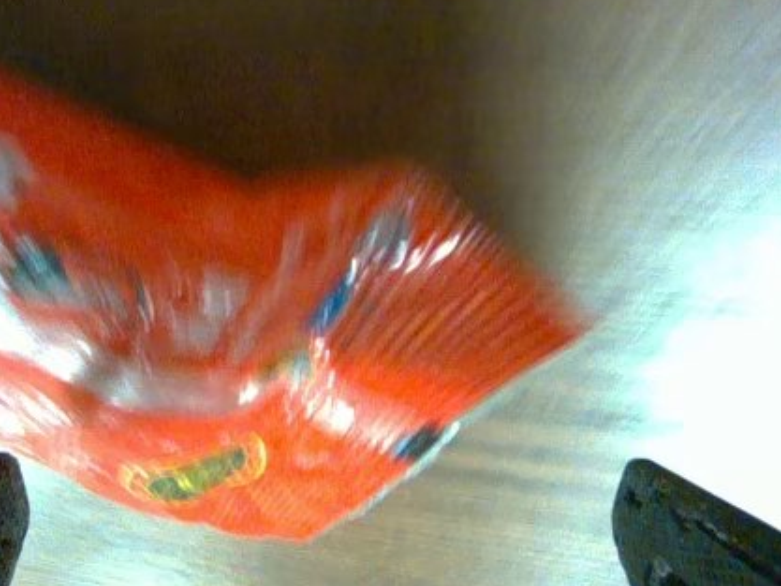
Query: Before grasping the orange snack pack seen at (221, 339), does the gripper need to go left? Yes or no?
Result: Yes
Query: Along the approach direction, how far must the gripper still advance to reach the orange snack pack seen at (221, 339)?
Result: 0.013 m ahead.
